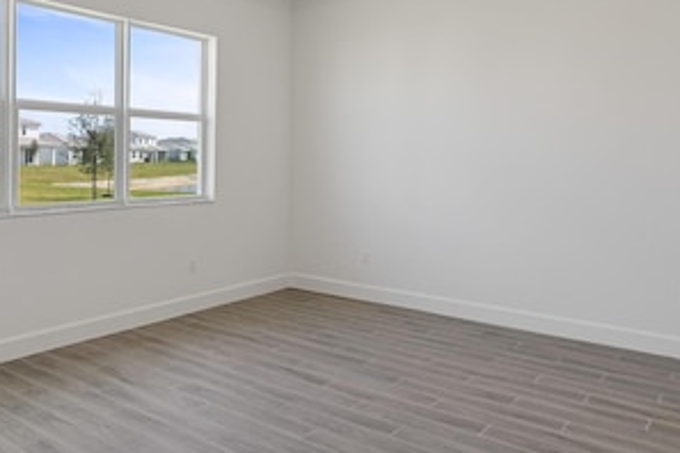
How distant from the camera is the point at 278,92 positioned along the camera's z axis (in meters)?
5.99

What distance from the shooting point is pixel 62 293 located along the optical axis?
415 cm

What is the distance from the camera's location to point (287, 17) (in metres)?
5.99

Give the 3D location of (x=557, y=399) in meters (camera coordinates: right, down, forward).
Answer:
(1.14, 0.91, 3.80)

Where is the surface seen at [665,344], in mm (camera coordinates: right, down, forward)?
(2085, 730, 4666)

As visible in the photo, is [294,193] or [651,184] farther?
[294,193]

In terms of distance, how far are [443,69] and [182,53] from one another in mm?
2209

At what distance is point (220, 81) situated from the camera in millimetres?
5302

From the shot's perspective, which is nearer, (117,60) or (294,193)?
(117,60)

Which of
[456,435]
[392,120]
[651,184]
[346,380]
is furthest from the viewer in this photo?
[392,120]

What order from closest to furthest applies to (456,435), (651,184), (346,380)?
(456,435)
(346,380)
(651,184)

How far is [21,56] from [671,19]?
4.34m

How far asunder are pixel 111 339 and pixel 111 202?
987mm

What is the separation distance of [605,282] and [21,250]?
4011 millimetres

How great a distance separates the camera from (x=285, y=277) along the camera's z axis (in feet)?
20.7

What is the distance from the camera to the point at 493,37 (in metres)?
5.05

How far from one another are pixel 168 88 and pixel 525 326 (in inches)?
133

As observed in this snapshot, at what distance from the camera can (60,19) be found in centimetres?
404

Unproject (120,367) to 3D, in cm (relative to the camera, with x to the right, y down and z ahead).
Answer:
(-138, 86, 385)

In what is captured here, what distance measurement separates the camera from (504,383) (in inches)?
158

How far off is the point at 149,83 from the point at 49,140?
1.04 metres

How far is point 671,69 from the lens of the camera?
4467 millimetres

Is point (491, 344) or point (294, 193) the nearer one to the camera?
point (491, 344)
